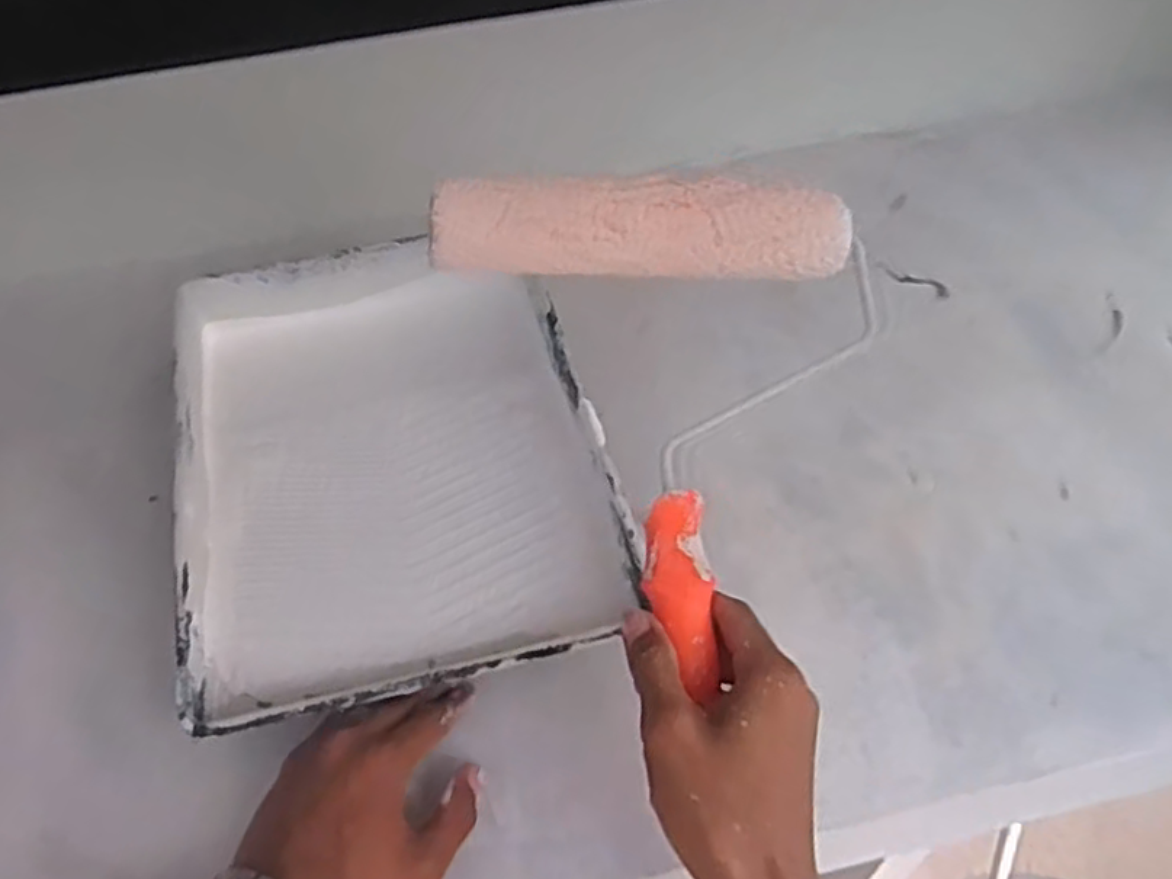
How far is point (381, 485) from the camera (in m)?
0.582
